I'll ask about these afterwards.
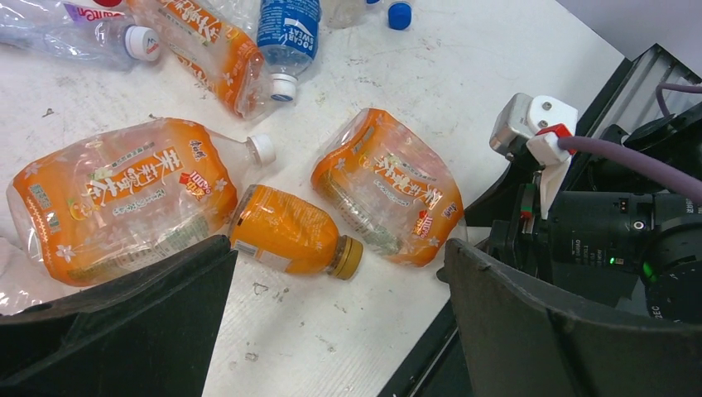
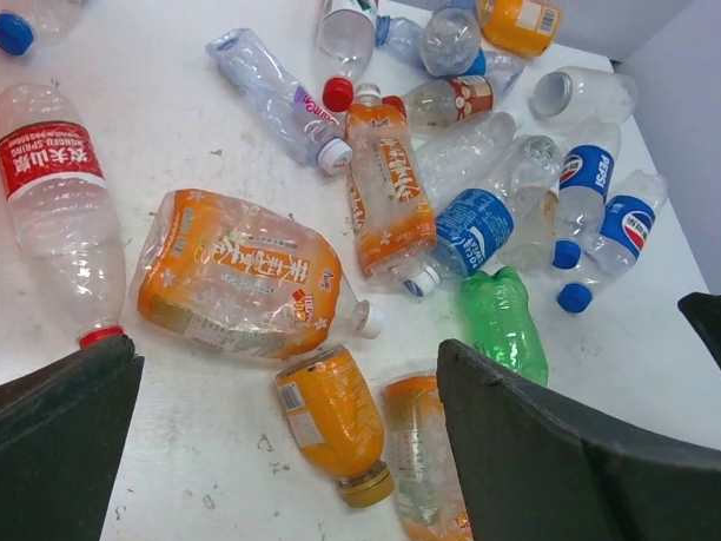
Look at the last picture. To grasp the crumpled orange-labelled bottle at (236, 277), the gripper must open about 11.7 cm.
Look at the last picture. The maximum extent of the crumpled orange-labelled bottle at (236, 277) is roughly 19.7 cm.
